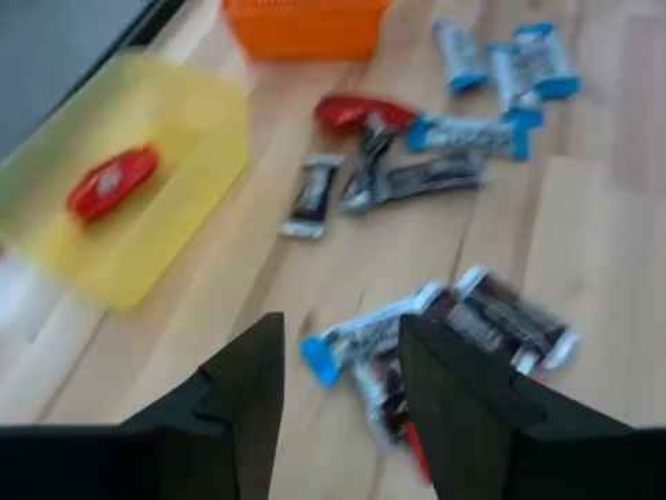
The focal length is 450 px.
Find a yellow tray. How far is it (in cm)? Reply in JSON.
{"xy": [154, 102], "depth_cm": 39.4}
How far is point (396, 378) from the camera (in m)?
0.266
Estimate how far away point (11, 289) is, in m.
0.341
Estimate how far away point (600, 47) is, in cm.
40.5
